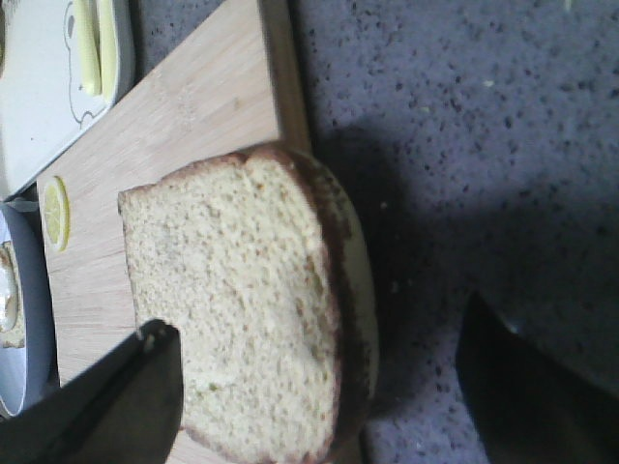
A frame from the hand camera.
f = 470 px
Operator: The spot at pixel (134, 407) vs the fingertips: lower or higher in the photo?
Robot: The spot at pixel (134, 407) is lower in the photo.
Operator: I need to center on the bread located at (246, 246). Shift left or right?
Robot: Left, that's it.
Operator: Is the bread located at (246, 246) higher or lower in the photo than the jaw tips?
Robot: The bread located at (246, 246) is higher in the photo.
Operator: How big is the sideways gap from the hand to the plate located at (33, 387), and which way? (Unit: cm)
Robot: From here, 26.3 cm to the left.
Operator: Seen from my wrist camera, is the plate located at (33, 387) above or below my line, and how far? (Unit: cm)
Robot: Go 23.5 cm down.
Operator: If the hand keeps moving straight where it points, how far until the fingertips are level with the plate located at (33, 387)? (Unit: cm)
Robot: Around 27.0 cm forward.
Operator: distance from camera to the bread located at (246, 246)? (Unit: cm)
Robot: 16.5 cm.
